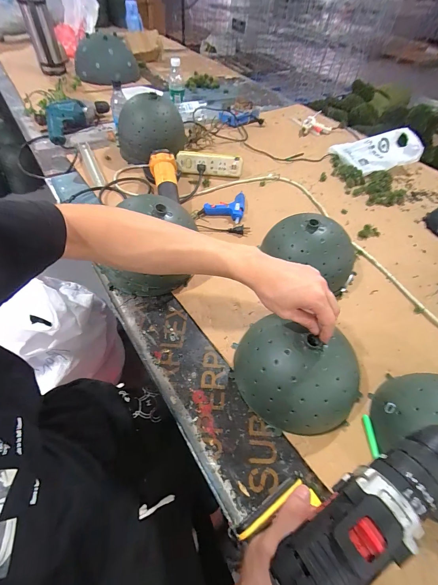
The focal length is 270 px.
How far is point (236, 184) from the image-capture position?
33.11 inches

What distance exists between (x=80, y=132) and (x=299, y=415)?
1225 mm

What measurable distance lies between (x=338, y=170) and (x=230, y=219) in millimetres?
480

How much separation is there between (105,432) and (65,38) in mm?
2387

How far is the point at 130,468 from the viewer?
17.26 inches

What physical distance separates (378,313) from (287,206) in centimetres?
39.7

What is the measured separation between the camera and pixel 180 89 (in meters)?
1.081

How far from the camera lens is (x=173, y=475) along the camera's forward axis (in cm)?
46.7

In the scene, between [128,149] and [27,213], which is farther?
[128,149]

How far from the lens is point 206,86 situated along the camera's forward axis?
1406 millimetres

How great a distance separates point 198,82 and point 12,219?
1505 millimetres

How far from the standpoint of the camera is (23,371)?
36.3 centimetres

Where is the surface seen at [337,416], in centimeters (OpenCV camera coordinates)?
(17.5, 18.4, 39.8)

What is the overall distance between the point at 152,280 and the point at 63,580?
1.372ft

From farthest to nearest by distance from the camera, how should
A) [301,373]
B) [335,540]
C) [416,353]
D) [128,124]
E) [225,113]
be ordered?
[225,113] → [128,124] → [416,353] → [301,373] → [335,540]

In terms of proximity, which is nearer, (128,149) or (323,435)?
(323,435)

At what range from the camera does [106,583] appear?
1.123 feet

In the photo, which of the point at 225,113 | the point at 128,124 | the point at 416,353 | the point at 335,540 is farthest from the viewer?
the point at 225,113

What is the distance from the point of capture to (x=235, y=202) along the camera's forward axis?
29.46 inches

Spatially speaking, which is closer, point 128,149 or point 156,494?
point 156,494

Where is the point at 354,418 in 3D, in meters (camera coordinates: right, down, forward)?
(0.222, 0.207, 0.442)

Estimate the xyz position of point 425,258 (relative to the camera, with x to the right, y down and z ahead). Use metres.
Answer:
(0.540, -0.089, 0.702)

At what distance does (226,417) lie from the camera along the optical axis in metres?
0.429
